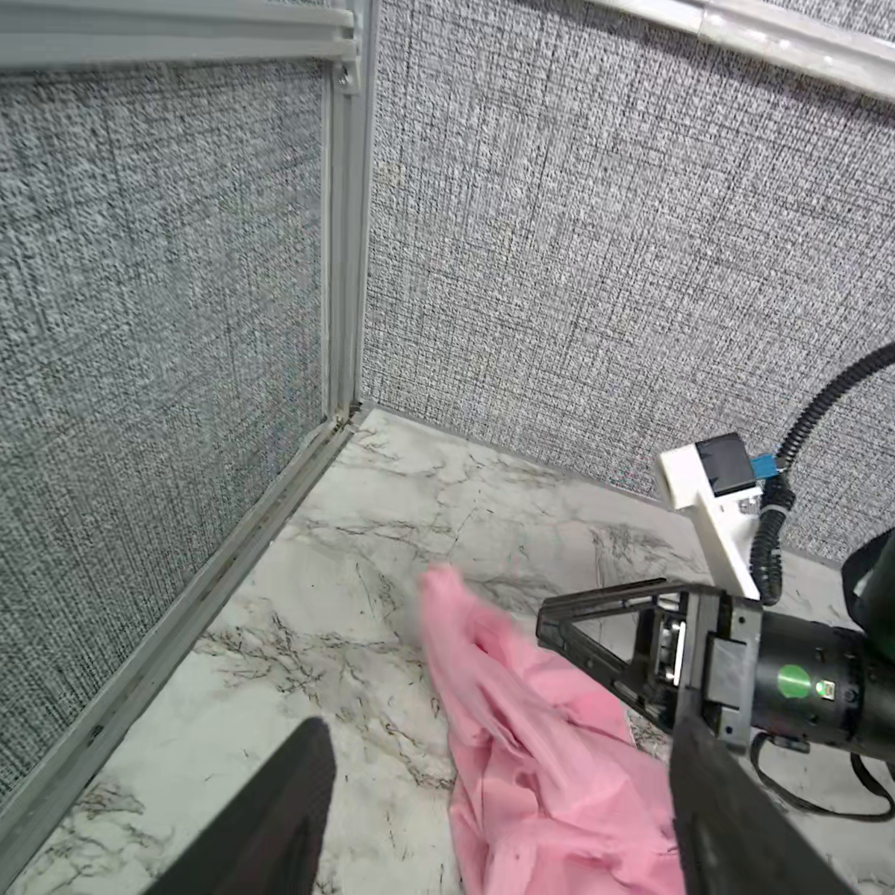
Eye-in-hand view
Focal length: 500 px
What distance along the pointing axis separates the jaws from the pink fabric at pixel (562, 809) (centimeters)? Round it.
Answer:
14 centimeters
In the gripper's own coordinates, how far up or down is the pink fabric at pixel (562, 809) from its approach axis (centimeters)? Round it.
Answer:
down: 27 centimeters
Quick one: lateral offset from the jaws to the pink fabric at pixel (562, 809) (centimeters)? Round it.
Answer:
right: 5 centimeters
